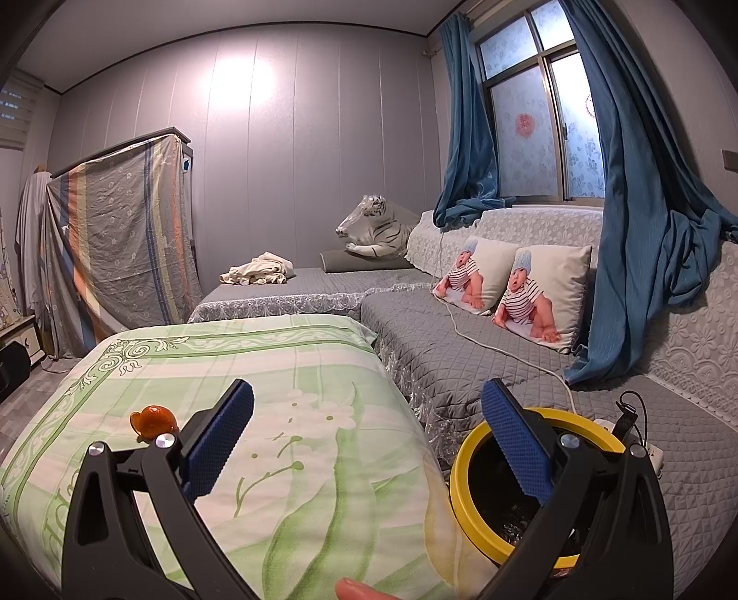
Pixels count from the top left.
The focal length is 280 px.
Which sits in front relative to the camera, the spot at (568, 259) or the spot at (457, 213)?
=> the spot at (568, 259)
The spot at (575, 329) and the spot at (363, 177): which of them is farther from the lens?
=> the spot at (363, 177)
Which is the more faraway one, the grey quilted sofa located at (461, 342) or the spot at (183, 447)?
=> the grey quilted sofa located at (461, 342)
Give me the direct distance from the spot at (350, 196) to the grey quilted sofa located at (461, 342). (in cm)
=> 182.3 centimetres
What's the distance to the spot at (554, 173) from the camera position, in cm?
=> 137.6 centimetres
